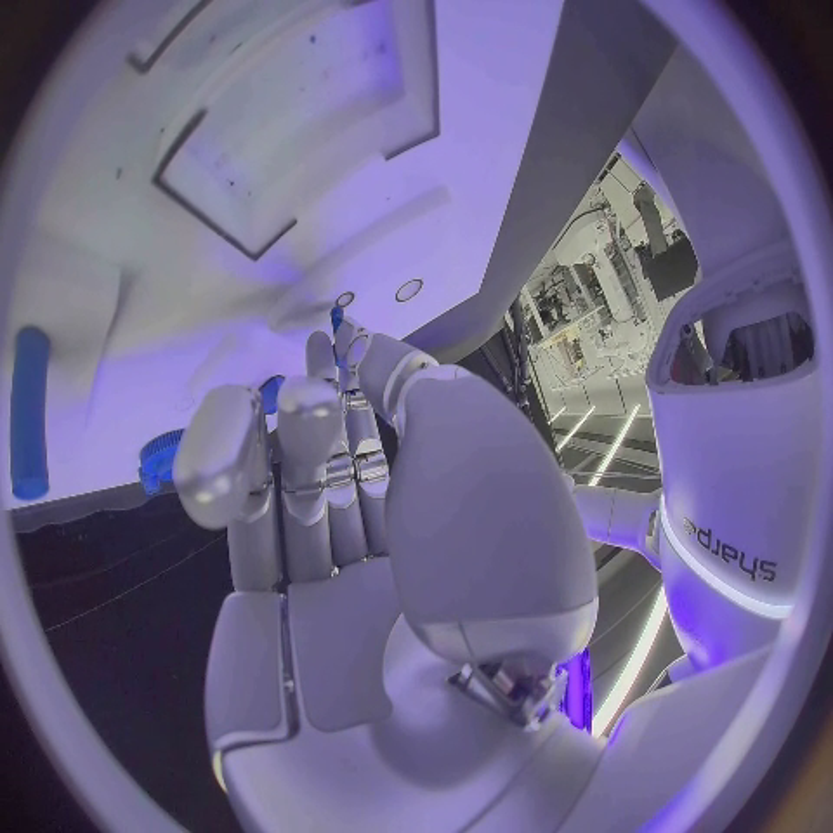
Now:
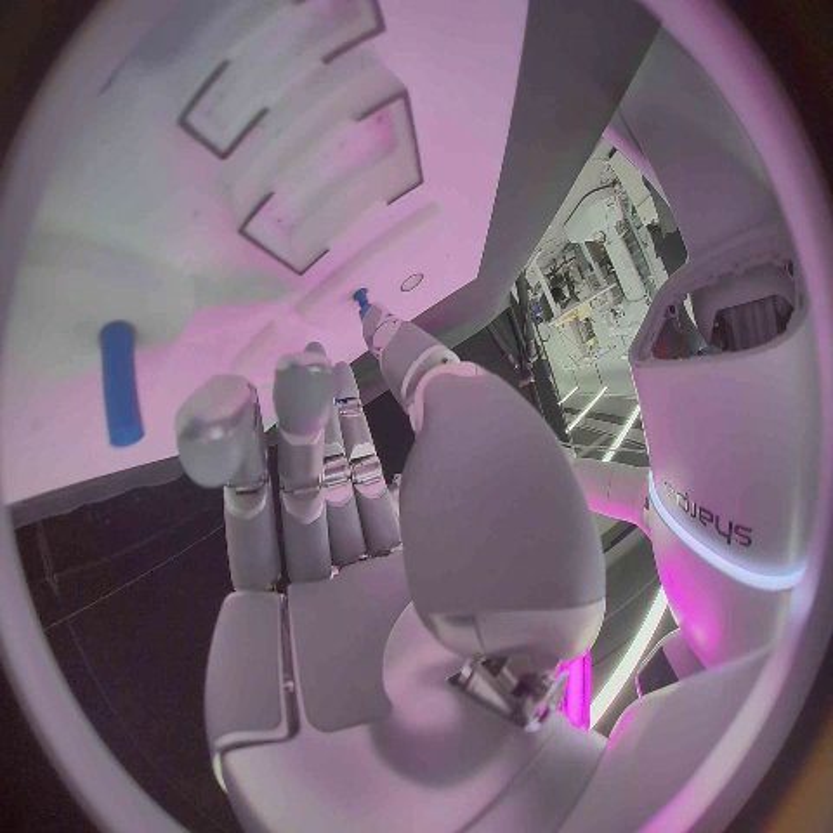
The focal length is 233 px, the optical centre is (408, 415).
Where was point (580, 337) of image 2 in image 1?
[568, 358]
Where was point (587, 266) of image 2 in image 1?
[575, 288]
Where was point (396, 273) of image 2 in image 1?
[392, 276]
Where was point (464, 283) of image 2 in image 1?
[464, 298]
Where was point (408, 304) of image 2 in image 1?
[402, 318]
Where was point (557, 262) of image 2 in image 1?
[546, 285]
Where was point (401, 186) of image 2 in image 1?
[408, 138]
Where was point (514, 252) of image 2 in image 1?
[519, 266]
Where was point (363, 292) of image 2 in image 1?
[348, 297]
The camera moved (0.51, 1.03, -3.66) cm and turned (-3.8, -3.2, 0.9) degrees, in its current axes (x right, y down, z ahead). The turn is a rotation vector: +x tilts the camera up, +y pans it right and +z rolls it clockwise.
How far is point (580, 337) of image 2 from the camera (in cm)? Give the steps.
In image 1: (568, 358)
Lens distortion: too large to triangulate
Depth ≈ 224.5 cm
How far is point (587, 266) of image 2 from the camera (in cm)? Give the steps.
In image 1: (575, 288)
Lens distortion: too large to triangulate
Depth ≈ 233.6 cm
